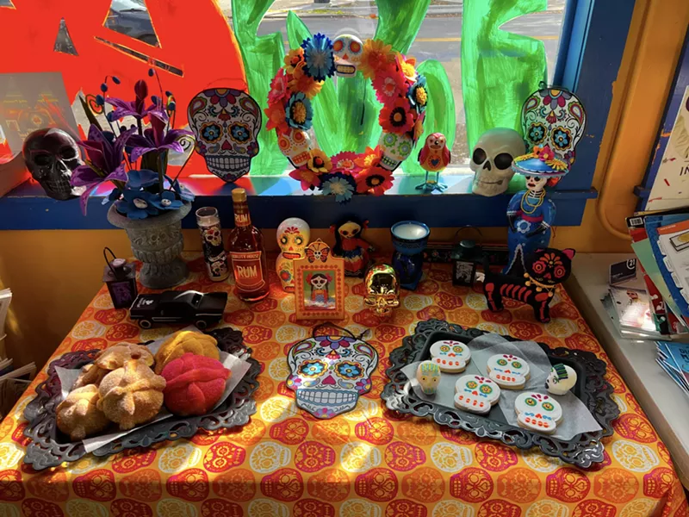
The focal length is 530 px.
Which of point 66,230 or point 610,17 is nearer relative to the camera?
point 610,17

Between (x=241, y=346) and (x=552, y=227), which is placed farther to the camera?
(x=552, y=227)

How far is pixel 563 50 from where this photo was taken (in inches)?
51.3

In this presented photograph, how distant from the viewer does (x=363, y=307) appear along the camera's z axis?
1.30 metres

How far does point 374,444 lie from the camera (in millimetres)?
939

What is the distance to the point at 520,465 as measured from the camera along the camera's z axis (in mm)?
893

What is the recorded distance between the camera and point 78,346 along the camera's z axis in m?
1.19

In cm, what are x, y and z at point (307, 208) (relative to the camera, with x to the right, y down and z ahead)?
(-10, -13, 143)

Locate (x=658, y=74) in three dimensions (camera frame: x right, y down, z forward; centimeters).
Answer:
(74, -43, 124)

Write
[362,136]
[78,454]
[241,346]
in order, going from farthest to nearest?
[362,136]
[241,346]
[78,454]

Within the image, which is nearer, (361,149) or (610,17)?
(610,17)

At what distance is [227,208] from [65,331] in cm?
74

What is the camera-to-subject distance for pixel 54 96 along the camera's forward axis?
1.39 meters

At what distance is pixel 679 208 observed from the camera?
113 cm

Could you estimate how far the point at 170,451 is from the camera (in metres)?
0.94

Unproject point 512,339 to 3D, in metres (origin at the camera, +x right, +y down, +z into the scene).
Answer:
(0.37, 0.18, 1.17)

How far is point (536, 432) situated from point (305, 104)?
87 centimetres

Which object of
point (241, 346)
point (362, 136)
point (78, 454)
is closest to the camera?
point (78, 454)

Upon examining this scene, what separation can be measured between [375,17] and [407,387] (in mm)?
892

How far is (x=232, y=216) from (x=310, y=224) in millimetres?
212

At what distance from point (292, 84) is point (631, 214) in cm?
96

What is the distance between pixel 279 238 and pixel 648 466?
2.97 feet

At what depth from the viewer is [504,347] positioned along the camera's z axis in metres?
1.14
